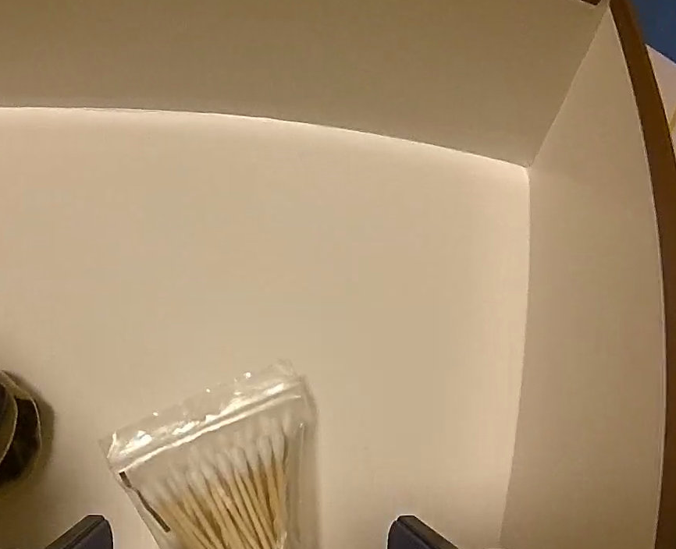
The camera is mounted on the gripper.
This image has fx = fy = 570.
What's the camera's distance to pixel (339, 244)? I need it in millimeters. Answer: 246 millimeters.
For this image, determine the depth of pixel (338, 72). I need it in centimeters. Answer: 23.9 centimeters.
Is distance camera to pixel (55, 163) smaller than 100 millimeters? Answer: No.
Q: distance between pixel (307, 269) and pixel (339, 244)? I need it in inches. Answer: I'd say 0.7 inches.
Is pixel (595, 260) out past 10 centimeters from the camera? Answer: Yes.
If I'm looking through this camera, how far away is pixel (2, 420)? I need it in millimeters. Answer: Approximately 177 millimeters.
